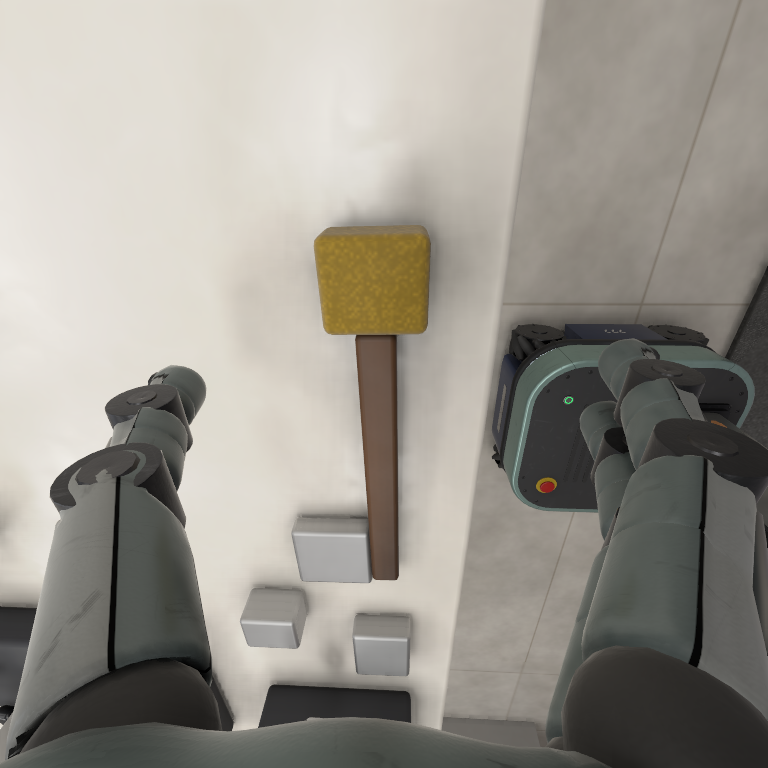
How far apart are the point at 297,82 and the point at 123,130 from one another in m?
0.072

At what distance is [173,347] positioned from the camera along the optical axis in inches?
7.38

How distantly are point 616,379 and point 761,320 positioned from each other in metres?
1.179

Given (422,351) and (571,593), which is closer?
(422,351)

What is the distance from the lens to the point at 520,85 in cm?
13.2

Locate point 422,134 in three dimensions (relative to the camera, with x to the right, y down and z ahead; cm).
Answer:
(1.5, -9.5, 14.0)

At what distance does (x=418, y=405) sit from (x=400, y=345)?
0.118 feet

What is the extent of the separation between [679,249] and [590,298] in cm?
20.8

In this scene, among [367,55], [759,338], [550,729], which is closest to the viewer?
[550,729]

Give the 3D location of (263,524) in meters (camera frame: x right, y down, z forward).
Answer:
(-0.081, 0.094, 0.247)

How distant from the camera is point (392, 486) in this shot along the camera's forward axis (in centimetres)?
20.0

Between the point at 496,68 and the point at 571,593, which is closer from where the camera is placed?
the point at 496,68

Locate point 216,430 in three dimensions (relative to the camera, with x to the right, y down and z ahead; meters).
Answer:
(-0.096, 0.027, 0.211)

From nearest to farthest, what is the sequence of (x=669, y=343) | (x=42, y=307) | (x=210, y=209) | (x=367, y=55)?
(x=367, y=55) → (x=210, y=209) → (x=42, y=307) → (x=669, y=343)

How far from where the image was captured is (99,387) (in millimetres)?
201

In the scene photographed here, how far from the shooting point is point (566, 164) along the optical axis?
78.3 cm

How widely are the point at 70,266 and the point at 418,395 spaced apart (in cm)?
17.6

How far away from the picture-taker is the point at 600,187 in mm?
801

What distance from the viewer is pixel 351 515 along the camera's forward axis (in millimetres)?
239

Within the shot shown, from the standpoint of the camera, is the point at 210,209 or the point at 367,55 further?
the point at 210,209

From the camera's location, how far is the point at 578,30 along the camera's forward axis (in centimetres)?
68.3

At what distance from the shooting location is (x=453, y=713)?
6.530 feet

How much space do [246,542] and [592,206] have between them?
3.092ft
